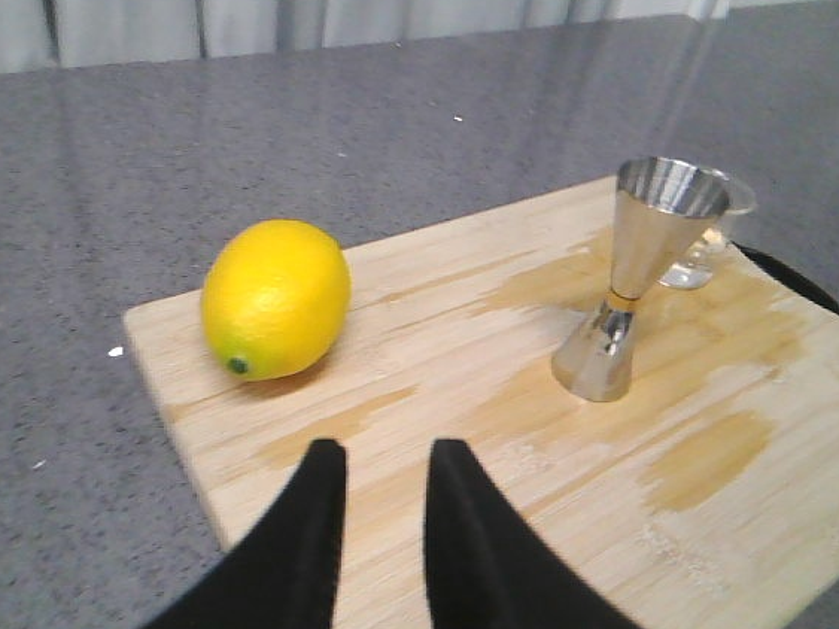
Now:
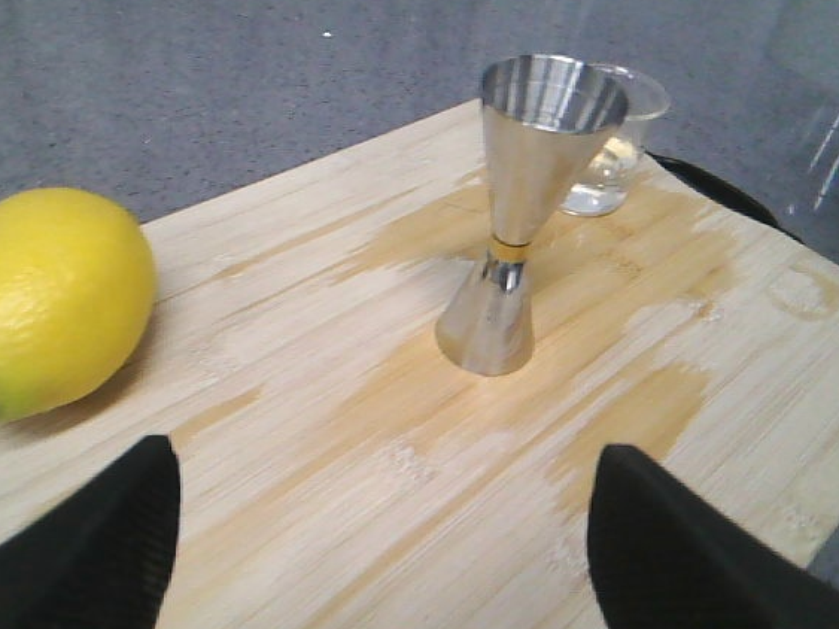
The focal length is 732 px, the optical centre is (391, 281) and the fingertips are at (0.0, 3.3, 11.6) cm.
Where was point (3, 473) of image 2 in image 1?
[238, 419]
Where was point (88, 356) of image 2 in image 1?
[313, 340]
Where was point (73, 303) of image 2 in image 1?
[309, 301]
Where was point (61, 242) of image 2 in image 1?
[302, 257]
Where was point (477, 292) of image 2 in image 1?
[589, 334]
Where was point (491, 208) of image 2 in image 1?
[611, 267]
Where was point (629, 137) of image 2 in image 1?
[720, 228]
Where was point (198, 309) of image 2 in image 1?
[368, 323]
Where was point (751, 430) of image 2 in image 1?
[807, 469]
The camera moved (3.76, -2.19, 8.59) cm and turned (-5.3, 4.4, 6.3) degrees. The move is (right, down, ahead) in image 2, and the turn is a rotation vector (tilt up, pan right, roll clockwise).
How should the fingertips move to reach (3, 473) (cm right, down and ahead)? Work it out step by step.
Same point in image 1: (238, 419)
Lens distortion: small
With the camera's turn undone = (238, 419) rotated by (5.3, -4.4, -6.3) degrees = (194, 371)
Shift in x = 194 - 3 = 191 px
Pixels from centre = 194 - 391 = -197 px
Depth = (focal length * move right - pixels from centre * move ahead) / shift = (732 * 3.76 - (-197) * 8.59) / 191 = (2752.32 - (-1692.23)) / 191 = 4444.55 / 191 = 23.3 cm
Right of the camera ~ -12.2 cm
Down from the camera ~ 6.0 cm
Offset = (right, down, depth) - fingertips = (-12.2, 6.0, 23.3) - (0.0, 3.3, 11.6) = (-12.2, 2.7, 11.7) cm
Would the fingertips close on that exact spot? no
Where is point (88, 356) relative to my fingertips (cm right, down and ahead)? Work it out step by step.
Same point in image 1: (313, 340)
Lens distortion: small
With the camera's turn undone = (313, 340) rotated by (5.3, -4.4, -6.3) degrees = (259, 284)
Shift in x = 259 - 88 = 171 px
Pixels from centre = 259 - 391 = -132 px
Depth = (focal length * move right - pixels from centre * move ahead) / shift = (732 * 3.76 - (-132) * 8.59) / 171 = (2752.32 - (-1133.88)) / 171 = 3886.2 / 171 = 22.7 cm
Right of the camera = (x - centre x) * depth / focal length = (88 - 391) * 22.7 / 732 = -9.4 cm
Down from the camera = (y - centre y) * depth / focal length = (356 - 281) * 22.7 / 732 = 2.3 cm
Offset = (right, down, depth) - fingertips = (-9.4, 2.3, 22.7) - (0.0, 3.3, 11.6) = (-9.4, -1.0, 11.1) cm
Would the fingertips close on that exact spot? no
